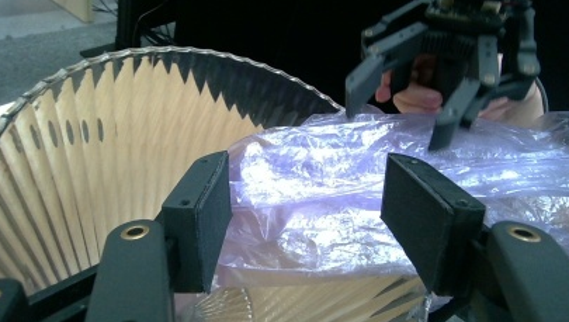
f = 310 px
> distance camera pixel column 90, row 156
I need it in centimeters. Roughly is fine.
Approximately 18 cm.
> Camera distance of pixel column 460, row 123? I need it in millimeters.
Approximately 173 mm.
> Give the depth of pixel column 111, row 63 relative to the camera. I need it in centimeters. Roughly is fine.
Looks like 17 cm.
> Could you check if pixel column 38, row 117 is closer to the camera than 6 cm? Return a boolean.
false
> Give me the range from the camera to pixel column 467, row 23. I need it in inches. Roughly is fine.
Close to 8 in.
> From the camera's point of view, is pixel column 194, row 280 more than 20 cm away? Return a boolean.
false
